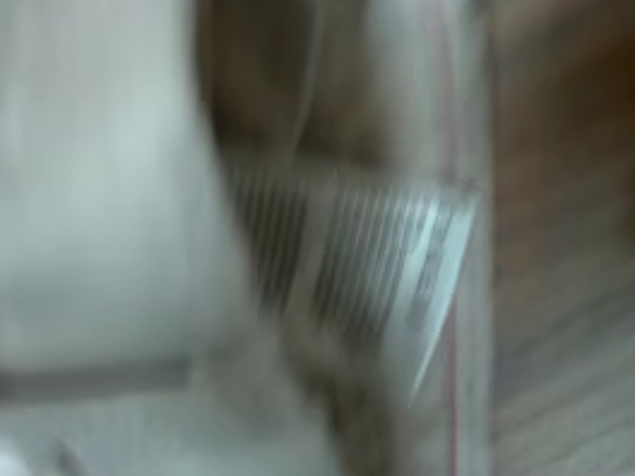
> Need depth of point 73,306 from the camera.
16.5 centimetres
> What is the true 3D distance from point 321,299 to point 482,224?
3.4 centimetres
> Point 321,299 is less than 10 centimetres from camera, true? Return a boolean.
false
